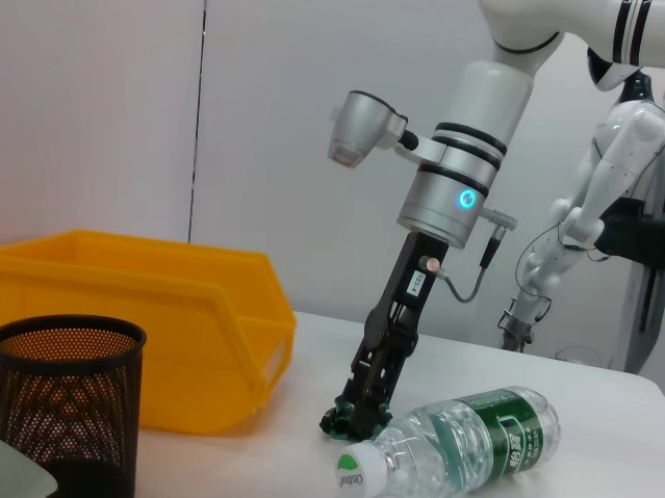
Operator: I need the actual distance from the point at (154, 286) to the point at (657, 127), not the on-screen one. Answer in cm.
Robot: Approximately 171.8cm.
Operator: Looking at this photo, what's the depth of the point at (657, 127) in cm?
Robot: Approximately 177.6cm.
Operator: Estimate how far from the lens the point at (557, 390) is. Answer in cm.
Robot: Approximately 65.0cm.
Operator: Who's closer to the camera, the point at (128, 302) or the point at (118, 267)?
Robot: The point at (128, 302).
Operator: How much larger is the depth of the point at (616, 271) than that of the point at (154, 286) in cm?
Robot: Approximately 166.2cm.
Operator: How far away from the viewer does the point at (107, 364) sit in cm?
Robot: Approximately 33.6cm.
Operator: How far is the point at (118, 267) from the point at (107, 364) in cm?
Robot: Approximately 26.7cm.
